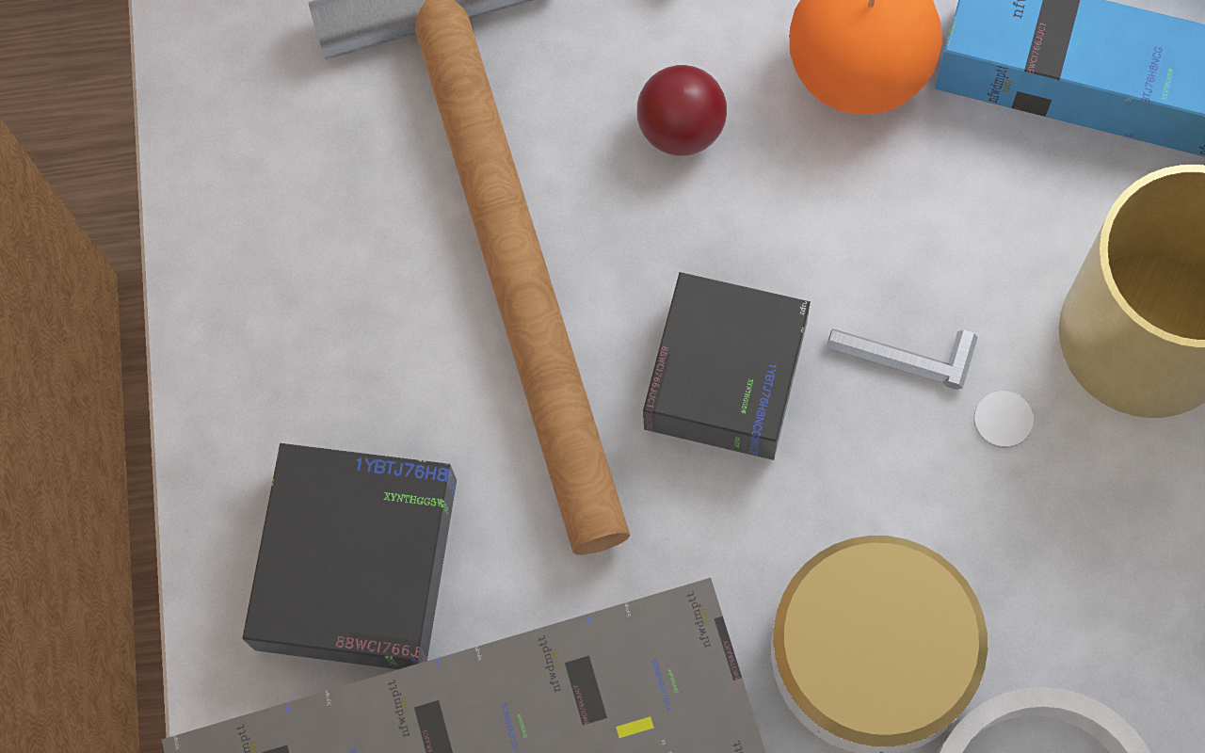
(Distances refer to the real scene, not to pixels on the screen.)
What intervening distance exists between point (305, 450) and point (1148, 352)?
34.3cm

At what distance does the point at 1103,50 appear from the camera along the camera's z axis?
2.924ft

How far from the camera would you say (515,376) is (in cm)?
89.7

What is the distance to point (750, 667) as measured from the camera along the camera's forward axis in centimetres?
85.4

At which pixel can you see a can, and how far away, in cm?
[878,645], 82.0 cm

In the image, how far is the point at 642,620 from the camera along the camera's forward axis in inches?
32.63

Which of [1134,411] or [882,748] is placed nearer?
[882,748]

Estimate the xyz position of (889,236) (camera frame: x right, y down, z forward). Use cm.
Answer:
(12.6, -6.1, 91.0)

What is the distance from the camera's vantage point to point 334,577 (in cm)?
84.4

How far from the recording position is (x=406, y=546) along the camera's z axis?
84.7 cm

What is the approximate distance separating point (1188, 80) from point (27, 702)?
968 millimetres

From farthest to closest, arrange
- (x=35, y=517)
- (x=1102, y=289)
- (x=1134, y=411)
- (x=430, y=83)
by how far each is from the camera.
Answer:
1. (x=35, y=517)
2. (x=430, y=83)
3. (x=1134, y=411)
4. (x=1102, y=289)

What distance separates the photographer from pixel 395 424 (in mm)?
892

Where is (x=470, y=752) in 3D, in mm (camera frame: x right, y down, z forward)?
(-52, 148, 815)

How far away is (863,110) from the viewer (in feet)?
2.950

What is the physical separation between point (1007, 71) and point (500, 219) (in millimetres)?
228

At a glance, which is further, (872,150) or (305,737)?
(872,150)

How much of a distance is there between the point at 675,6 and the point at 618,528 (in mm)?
253
